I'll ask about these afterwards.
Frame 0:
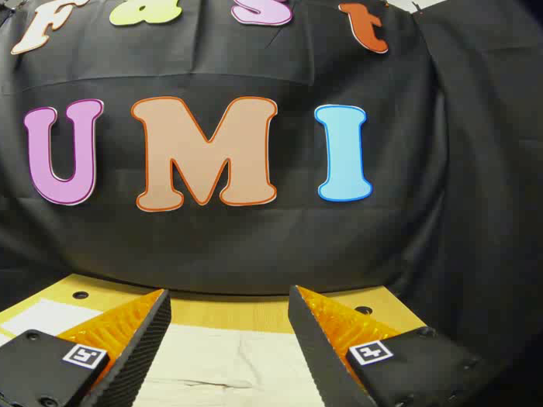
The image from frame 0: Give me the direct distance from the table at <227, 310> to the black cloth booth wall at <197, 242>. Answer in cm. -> 22.4
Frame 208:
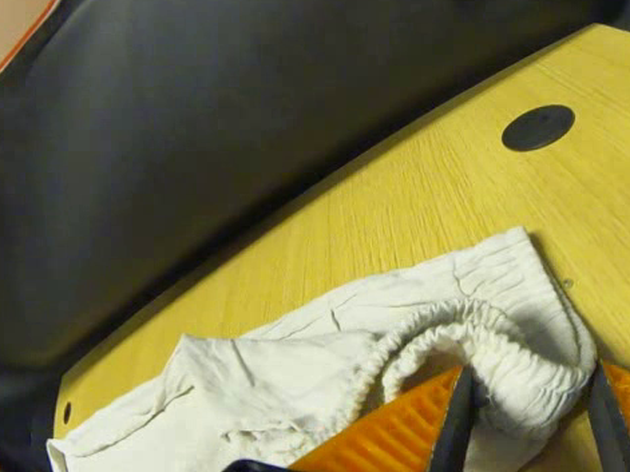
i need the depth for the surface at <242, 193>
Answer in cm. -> 41.6
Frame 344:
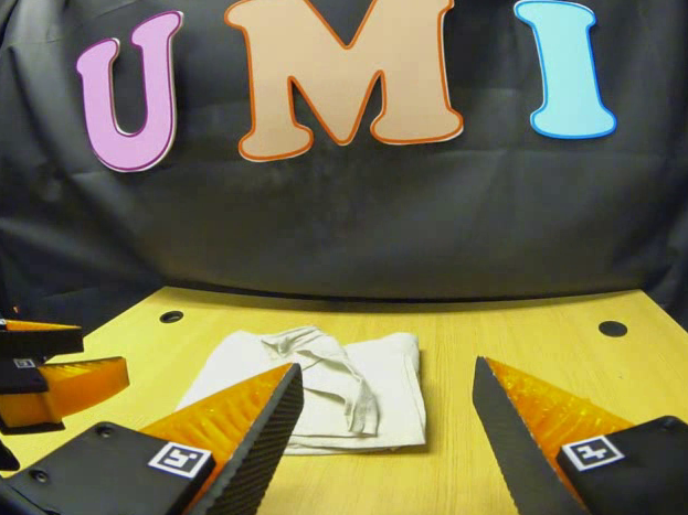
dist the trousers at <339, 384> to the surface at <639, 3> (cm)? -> 94.0
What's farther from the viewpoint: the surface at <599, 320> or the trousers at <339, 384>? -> surface at <599, 320>
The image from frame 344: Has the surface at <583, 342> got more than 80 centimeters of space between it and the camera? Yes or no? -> No.
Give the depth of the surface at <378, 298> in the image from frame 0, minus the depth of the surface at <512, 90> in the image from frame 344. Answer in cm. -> 21.0
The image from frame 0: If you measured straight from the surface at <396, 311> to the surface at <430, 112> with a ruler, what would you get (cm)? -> 71.6
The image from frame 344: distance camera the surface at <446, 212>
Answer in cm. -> 56.5
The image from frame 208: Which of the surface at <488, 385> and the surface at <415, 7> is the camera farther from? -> surface at <415, 7>
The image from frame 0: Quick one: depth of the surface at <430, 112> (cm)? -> 67.8
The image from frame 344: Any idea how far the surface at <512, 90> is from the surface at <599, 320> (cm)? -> 48.4
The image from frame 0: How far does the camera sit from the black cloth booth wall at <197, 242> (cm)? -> 58.5
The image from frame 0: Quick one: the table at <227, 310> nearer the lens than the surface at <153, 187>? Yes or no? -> No.
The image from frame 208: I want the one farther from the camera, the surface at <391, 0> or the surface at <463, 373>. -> surface at <391, 0>
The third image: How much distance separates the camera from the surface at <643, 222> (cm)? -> 48.7
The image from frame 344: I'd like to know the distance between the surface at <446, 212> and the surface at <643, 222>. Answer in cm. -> 39.6
